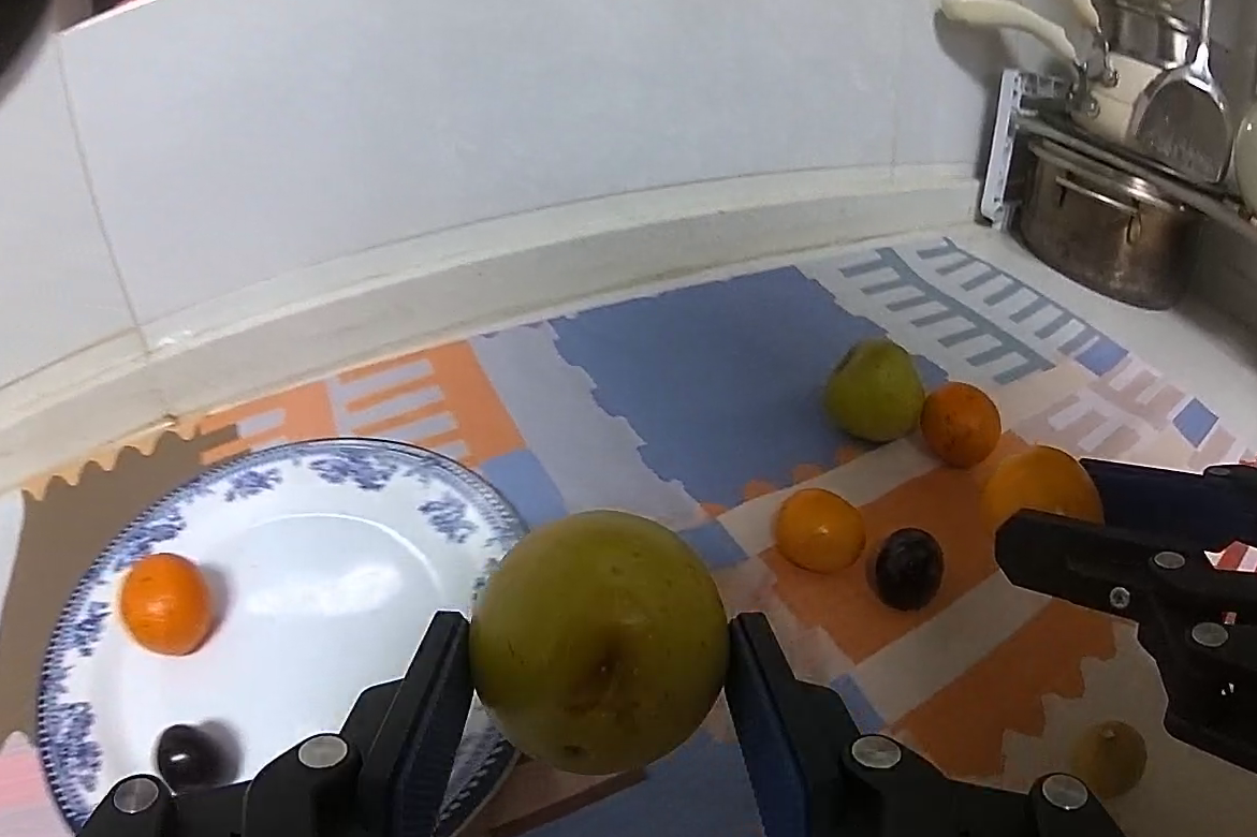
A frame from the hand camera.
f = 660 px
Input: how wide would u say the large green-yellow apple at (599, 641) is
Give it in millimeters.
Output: Roughly 43 mm
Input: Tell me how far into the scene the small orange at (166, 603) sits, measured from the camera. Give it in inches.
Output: Roughly 8 in
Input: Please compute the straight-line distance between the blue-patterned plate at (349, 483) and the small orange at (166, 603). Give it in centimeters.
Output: Roughly 10 cm
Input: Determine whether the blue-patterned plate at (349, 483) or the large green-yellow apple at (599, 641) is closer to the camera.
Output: The large green-yellow apple
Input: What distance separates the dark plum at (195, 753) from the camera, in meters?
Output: Roughly 0.16 m
